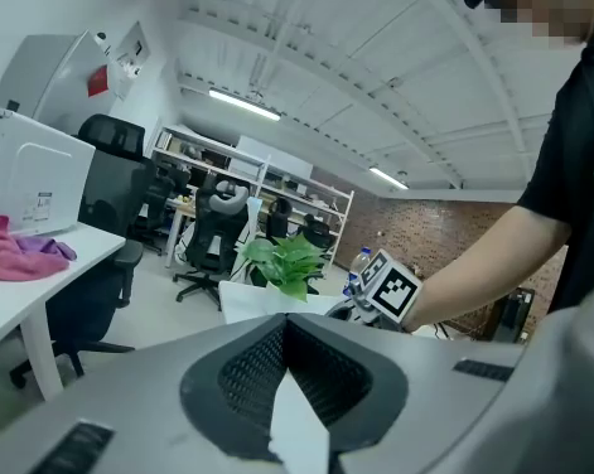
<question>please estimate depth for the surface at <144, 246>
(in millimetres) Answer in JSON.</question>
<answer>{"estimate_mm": 2244}</answer>
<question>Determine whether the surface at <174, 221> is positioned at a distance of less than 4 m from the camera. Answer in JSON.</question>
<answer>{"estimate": true}</answer>
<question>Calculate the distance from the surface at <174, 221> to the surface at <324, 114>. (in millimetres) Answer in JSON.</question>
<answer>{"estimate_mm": 2992}</answer>
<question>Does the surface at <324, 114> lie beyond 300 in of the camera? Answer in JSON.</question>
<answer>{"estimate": false}</answer>
